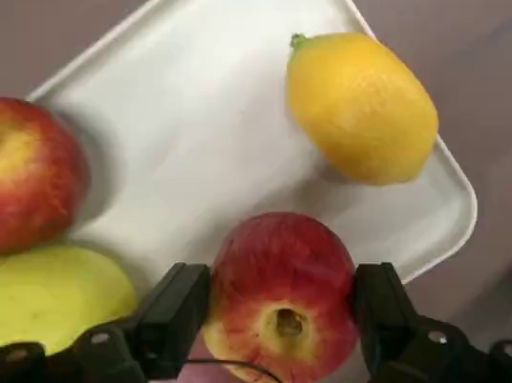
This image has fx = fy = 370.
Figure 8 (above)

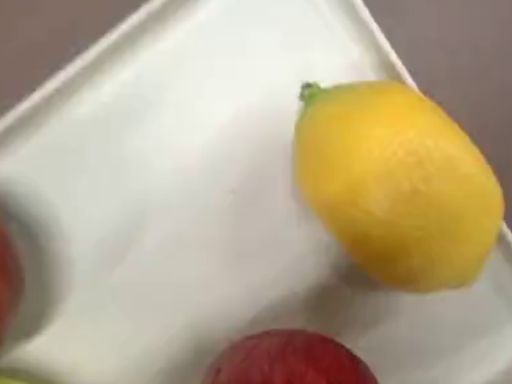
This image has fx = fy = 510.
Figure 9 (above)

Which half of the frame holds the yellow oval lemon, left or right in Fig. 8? Right
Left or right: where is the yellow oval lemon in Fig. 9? Right
